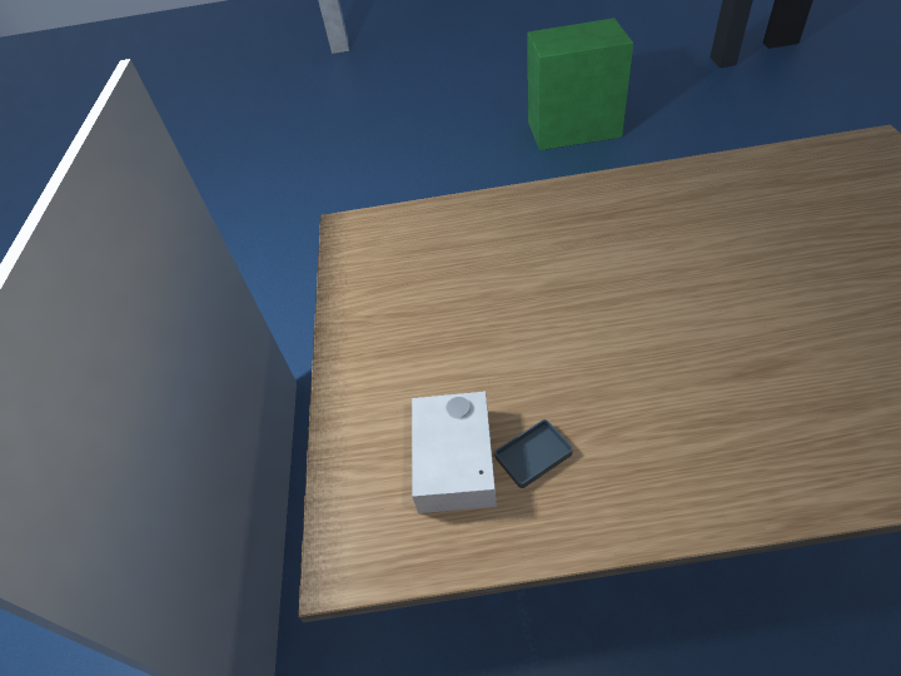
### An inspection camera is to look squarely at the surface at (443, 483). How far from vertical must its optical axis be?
0°.

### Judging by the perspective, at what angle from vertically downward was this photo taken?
41°.

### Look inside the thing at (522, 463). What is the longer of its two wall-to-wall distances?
10.2 cm.

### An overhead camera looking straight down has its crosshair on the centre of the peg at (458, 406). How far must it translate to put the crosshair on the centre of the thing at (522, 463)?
13.2 cm.

